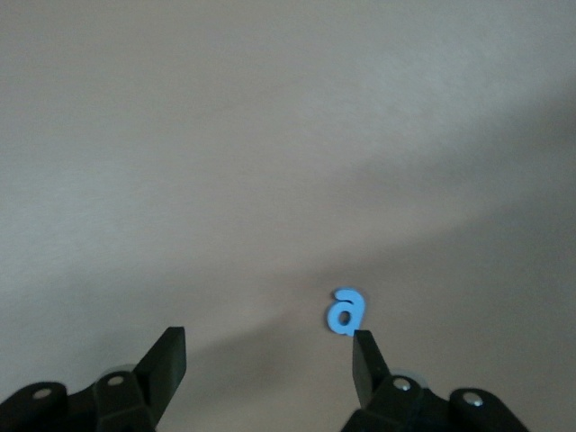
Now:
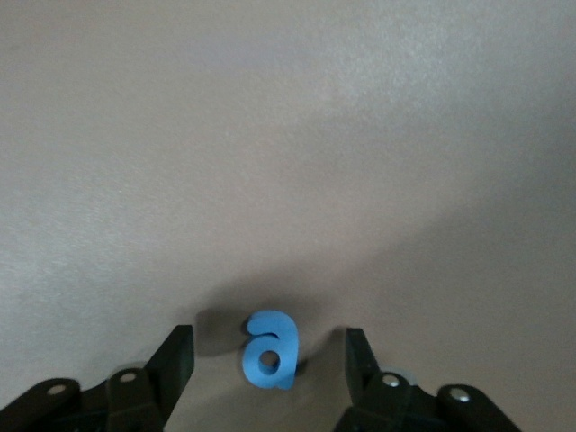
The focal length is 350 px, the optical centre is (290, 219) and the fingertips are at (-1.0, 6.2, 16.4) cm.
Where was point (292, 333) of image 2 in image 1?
[362, 303]
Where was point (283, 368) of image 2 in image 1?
[352, 323]
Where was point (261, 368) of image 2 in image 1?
[339, 321]
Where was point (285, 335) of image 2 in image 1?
[357, 303]
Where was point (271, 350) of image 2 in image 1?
[347, 310]
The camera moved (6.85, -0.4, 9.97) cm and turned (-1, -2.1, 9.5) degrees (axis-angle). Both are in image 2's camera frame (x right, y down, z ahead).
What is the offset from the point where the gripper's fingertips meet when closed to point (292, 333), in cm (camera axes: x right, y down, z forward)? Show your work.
Match in image 1: (362, 303)
Lens distortion: small
With the camera's turn undone = (362, 303) rotated by (1, 2.1, -9.5) degrees = (388, 283)
Shift in x = 388 - 292 = 96 px
Pixels from centre = 388 - 290 = 98 px
Depth = (focal length * move right - pixels from centre * move ahead) / shift = (350 * 6.85 - 98 * 9.97) / 96 = (2397.5 - 977.06) / 96 = 1420.44 / 96 = 14.8 cm
Right of the camera = (x - centre x) * depth / focal length = (292 - 290) * 14.8 / 350 = 0.1 cm
Down from the camera = (y - centre y) * depth / focal length = (333 - 219) * 14.8 / 350 = 4.8 cm
From the fingertips = (right, down, depth) - fingertips = (0.1, 4.8, 14.8) - (-1.0, 6.2, 16.4) = (1.1, -1.4, -1.6) cm
Between the fingers? maybe
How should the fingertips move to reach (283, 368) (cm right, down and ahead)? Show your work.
Match in image 1: (352, 323)
Lens distortion: small
With the camera's turn undone = (352, 323) rotated by (1, 2.1, -9.5) degrees = (381, 304)
Shift in x = 381 - 283 = 98 px
Pixels from centre = 381 - 290 = 91 px
Depth = (focal length * move right - pixels from centre * move ahead) / shift = (350 * 6.85 - 91 * 9.97) / 98 = (2397.5 - 907.27) / 98 = 1490.23 / 98 = 15.2 cm
Right of the camera = (x - centre x) * depth / focal length = (283 - 290) * 15.2 / 350 = -0.3 cm
Down from the camera = (y - centre y) * depth / focal length = (368 - 219) * 15.2 / 350 = 6.5 cm
From the fingertips = (right, down, depth) - fingertips = (-0.3, 6.5, 15.2) - (-1.0, 6.2, 16.4) = (0.7, 0.3, -1.2) cm
Between the fingers? yes
